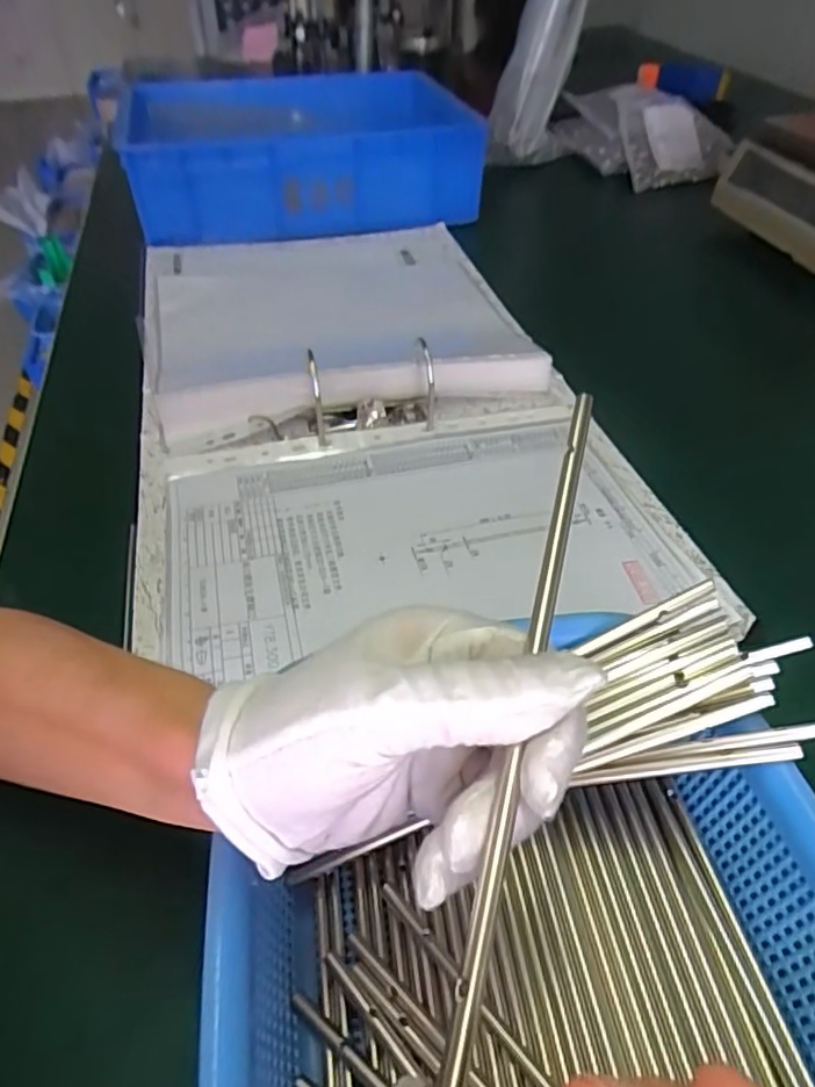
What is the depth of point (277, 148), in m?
0.730
